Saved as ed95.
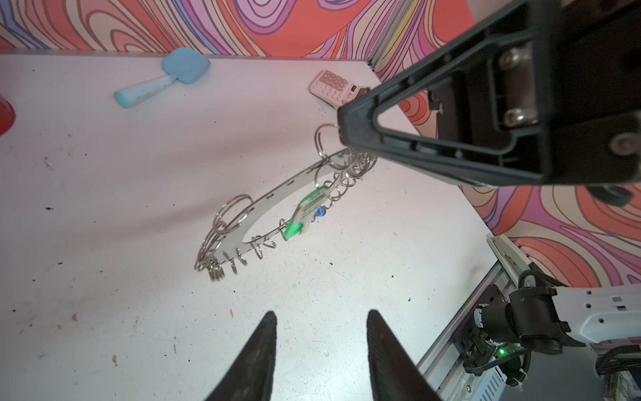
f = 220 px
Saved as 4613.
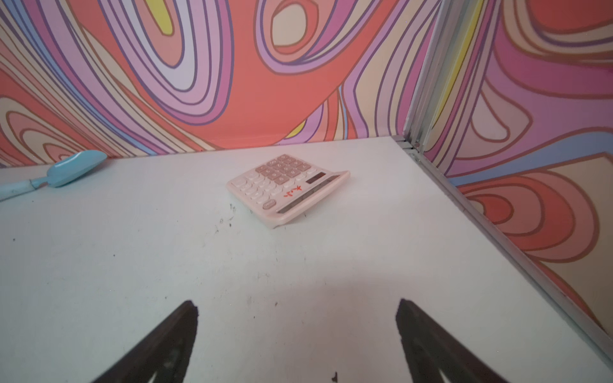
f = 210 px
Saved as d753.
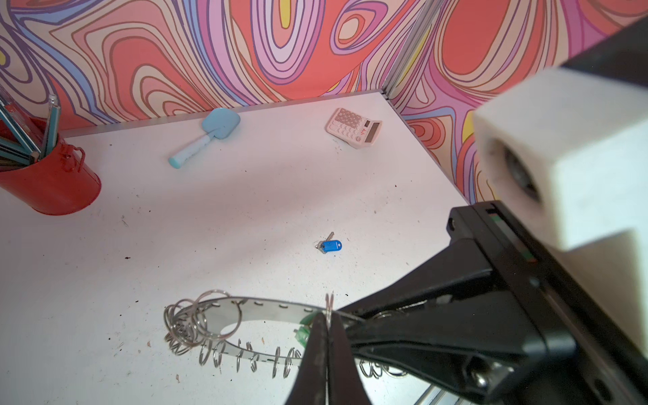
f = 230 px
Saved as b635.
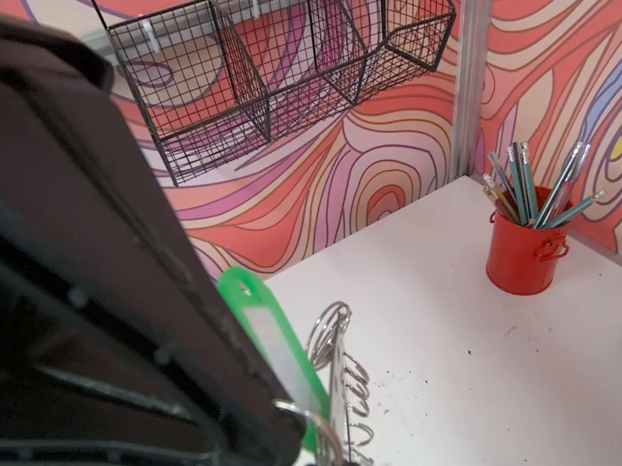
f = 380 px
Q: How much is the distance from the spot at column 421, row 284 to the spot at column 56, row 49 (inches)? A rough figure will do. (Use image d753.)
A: 25
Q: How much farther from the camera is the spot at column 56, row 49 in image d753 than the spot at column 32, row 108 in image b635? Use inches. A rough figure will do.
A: 12
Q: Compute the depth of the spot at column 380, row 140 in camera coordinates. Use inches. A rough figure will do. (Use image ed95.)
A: 4
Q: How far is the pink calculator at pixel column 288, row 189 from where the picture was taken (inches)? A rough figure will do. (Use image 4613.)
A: 11
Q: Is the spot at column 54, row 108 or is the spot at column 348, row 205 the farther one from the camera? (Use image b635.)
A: spot at column 348, row 205
